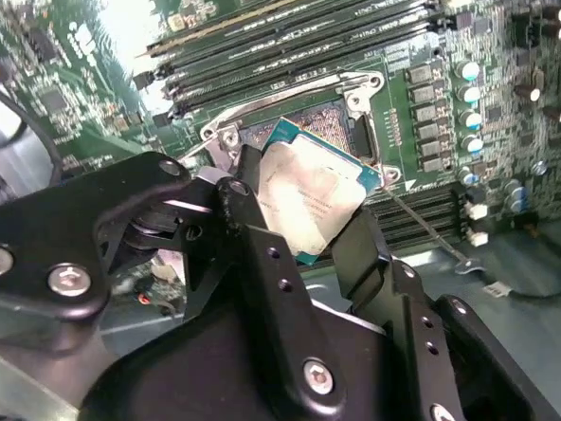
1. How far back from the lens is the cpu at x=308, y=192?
148mm
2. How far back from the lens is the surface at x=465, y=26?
166mm
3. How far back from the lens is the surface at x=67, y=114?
209mm
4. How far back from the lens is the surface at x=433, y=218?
236mm
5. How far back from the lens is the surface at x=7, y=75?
199mm
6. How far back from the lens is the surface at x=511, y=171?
221mm
